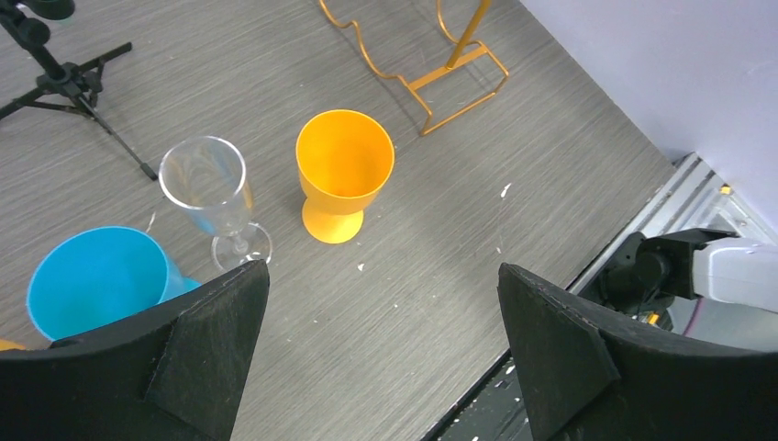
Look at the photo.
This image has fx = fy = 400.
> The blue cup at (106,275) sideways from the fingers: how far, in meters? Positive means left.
0.228
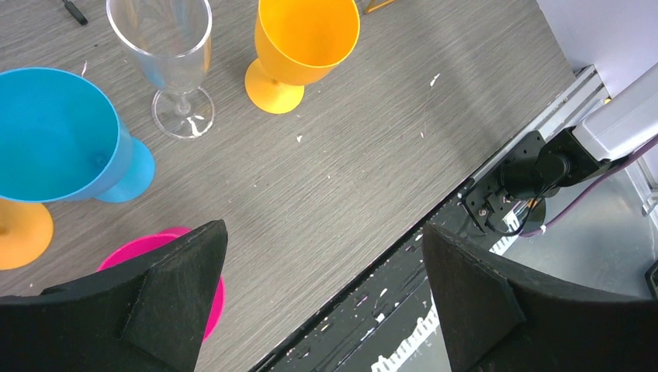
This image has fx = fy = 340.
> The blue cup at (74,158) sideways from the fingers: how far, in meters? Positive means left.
0.218
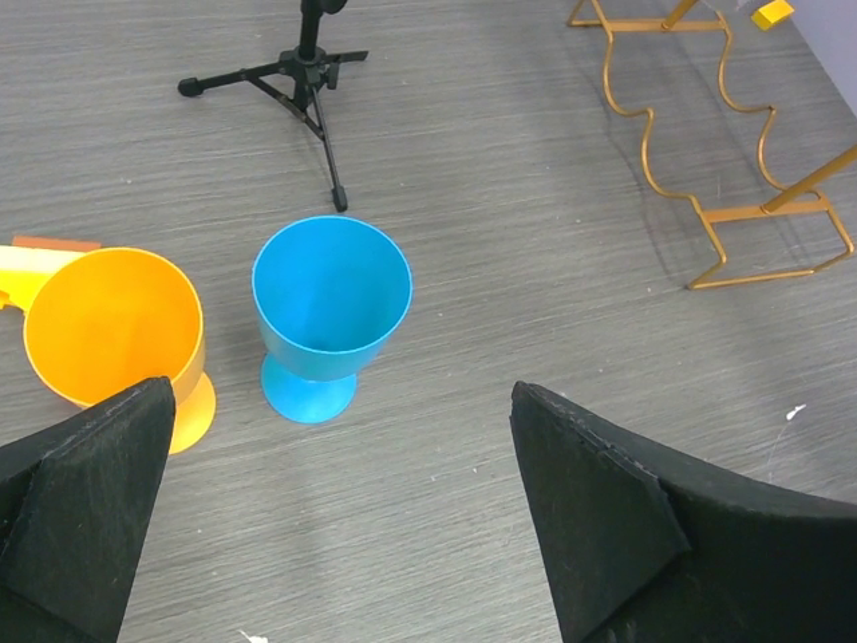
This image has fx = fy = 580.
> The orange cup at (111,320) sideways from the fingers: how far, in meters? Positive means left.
0.139
